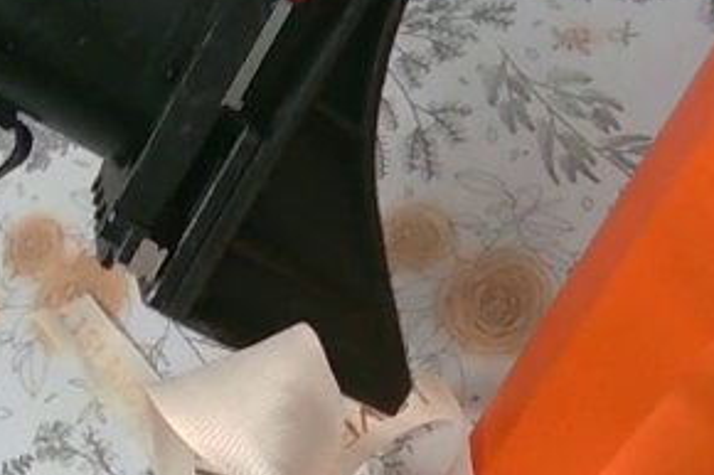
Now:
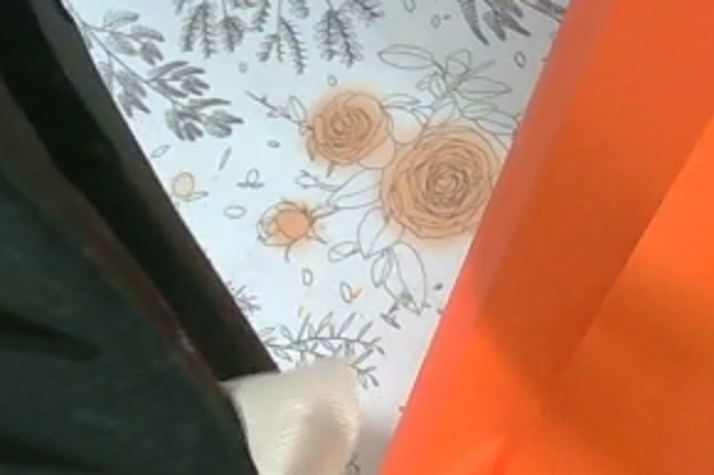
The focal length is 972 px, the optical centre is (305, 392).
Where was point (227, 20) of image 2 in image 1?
hidden
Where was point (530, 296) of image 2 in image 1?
[561, 419]
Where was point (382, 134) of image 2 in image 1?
[447, 248]
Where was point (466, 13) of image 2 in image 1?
[543, 152]
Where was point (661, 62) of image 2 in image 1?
out of view
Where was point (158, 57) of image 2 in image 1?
hidden
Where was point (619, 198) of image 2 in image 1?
[657, 343]
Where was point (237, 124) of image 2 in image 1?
hidden
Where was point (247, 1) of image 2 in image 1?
hidden
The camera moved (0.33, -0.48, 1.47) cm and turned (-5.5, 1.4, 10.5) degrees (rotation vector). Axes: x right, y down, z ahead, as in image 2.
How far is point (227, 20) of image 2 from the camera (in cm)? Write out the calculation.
In image 1: hidden, so can't triangulate
Depth by eye ≈ 36.4 cm
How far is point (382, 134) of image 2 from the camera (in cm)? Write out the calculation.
In image 1: (447, 248)
Lens distortion: small
Corrected for the turn = (447, 248) rotated by (5.5, -1.4, -10.5) degrees = (388, 130)
Parallax in x = 388 - 382 = 6 px, too small to triangulate
Depth by eye ≈ 32.7 cm
